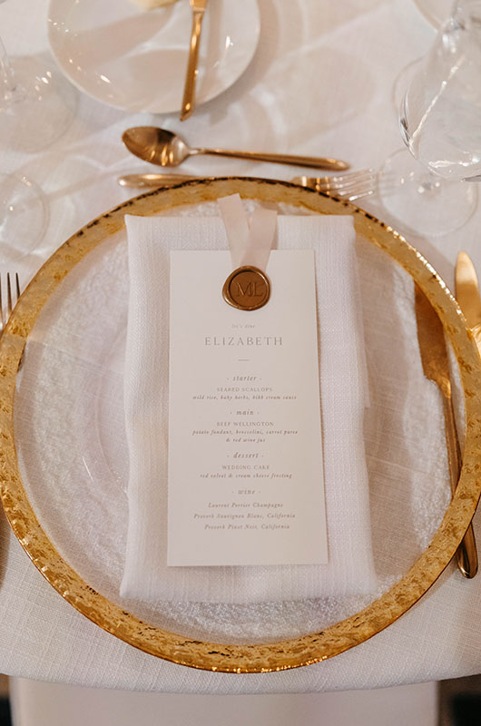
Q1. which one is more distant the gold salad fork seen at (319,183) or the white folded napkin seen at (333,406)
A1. The gold salad fork is the more distant one.

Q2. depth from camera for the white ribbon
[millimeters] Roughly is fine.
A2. About 581 mm from the camera.

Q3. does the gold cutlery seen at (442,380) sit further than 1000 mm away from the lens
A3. No

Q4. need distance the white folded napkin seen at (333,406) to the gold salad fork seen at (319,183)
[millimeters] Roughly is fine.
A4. Roughly 193 mm in a straight line.

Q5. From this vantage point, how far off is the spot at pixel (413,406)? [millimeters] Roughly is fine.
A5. Roughly 585 mm.

